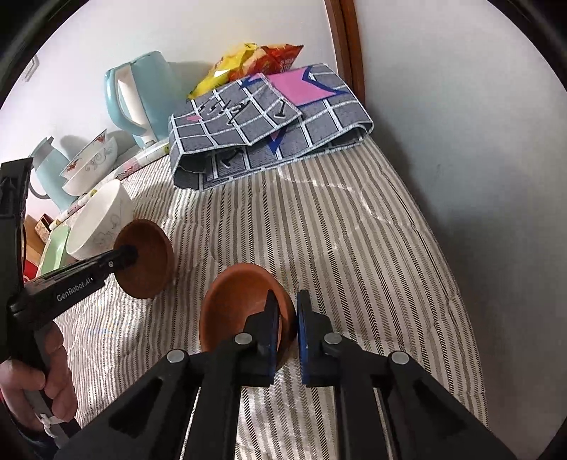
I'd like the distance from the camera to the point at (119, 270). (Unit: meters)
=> 0.155 meters.
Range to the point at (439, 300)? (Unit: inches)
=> 5.2 inches.
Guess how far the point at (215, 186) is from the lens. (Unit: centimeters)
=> 24.8 centimeters.
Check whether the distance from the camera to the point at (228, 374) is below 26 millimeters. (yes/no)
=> No.
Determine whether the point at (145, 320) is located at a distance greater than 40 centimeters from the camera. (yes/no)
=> No.
